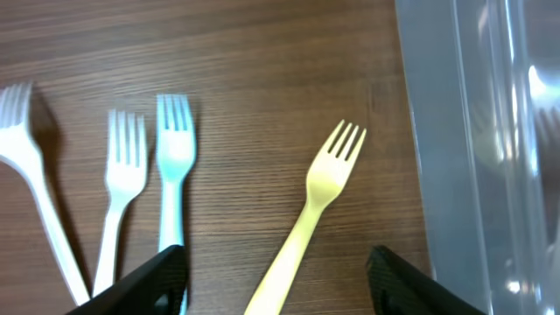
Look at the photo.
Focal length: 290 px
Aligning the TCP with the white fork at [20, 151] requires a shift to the left.
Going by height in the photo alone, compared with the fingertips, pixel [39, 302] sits lower.
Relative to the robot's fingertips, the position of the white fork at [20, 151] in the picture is higher.
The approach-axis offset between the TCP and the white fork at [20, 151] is 9.4 centimeters.
